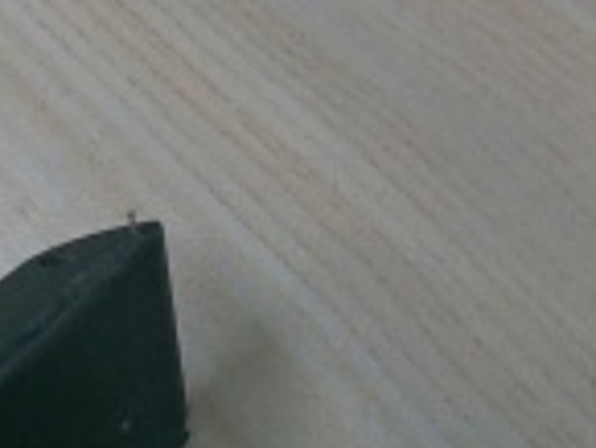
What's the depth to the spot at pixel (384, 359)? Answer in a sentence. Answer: Seen from the camera, the spot at pixel (384, 359) lies at a depth of 4.0 in.
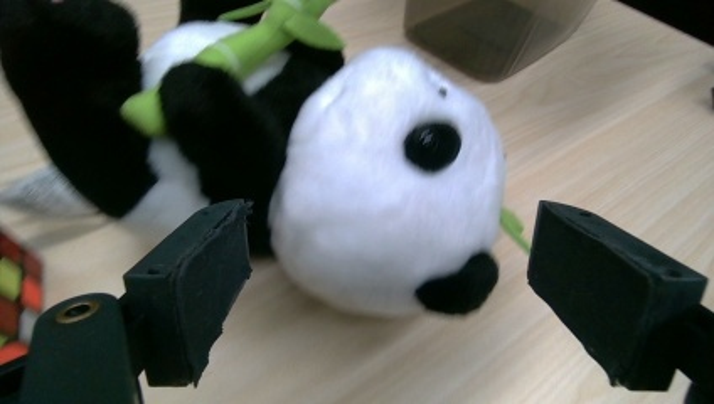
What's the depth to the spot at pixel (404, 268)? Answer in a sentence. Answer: Seen from the camera, the spot at pixel (404, 268) lies at a depth of 5.5 in.
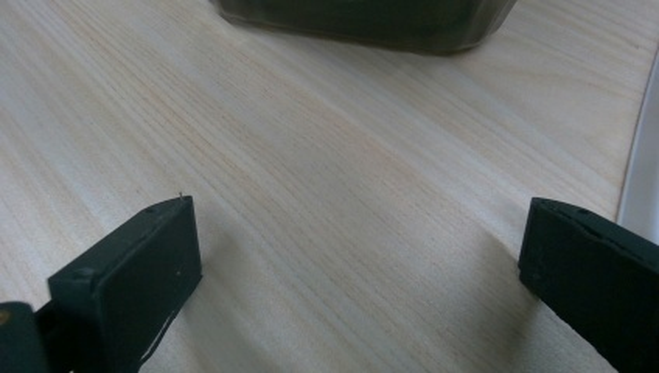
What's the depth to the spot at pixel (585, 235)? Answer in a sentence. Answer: Seen from the camera, the spot at pixel (585, 235) lies at a depth of 2.6 in.
